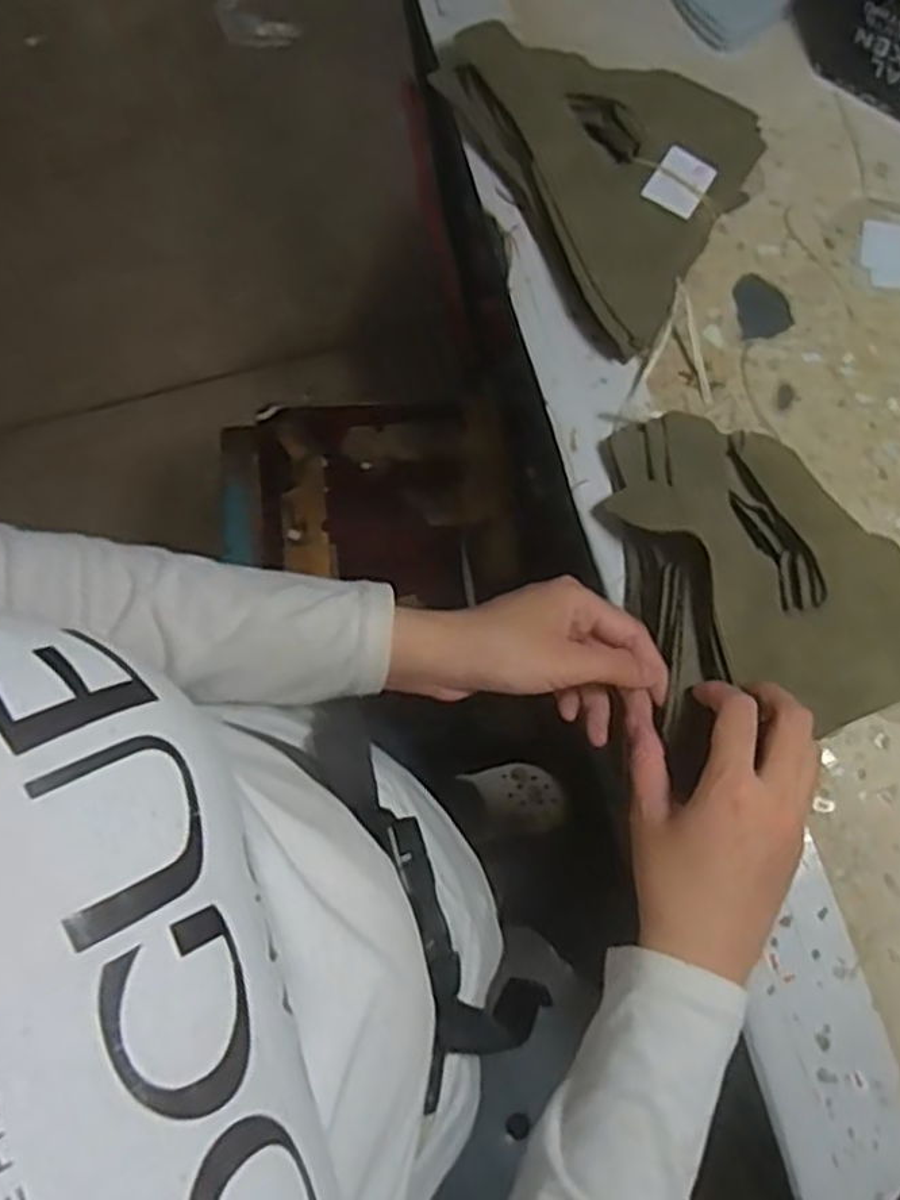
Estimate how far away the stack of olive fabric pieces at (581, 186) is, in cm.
53.5
